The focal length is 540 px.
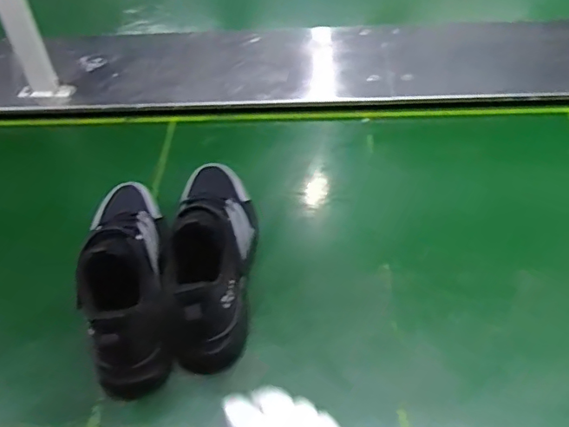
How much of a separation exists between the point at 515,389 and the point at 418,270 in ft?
0.569

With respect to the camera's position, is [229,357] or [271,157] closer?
[229,357]

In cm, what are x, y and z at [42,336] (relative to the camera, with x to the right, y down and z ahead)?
(-29.1, 14.7, 63.6)

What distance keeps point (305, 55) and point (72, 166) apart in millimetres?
494

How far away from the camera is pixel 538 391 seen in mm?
585

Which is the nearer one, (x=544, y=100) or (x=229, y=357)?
(x=229, y=357)

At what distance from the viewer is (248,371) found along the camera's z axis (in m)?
0.596

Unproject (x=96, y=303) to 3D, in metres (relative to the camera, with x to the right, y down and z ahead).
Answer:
(-0.197, 0.094, 0.558)

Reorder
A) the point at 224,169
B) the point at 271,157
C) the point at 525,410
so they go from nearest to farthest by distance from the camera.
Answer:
the point at 525,410, the point at 224,169, the point at 271,157

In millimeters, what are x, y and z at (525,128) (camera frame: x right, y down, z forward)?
(389, -137, 881)

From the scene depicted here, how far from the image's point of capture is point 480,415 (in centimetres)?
56.8

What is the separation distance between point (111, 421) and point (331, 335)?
0.259 metres

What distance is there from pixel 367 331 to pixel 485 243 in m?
0.222

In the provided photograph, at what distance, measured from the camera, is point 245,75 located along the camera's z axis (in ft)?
3.303

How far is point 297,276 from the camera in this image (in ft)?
2.256

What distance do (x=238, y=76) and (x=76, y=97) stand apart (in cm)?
29.4

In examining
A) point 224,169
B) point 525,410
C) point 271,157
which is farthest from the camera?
point 271,157

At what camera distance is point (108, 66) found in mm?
1006

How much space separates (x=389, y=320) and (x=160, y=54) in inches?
26.65

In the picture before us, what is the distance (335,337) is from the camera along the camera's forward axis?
62.0 centimetres

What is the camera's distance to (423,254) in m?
0.706

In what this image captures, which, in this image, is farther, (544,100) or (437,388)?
(544,100)

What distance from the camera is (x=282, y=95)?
0.960m
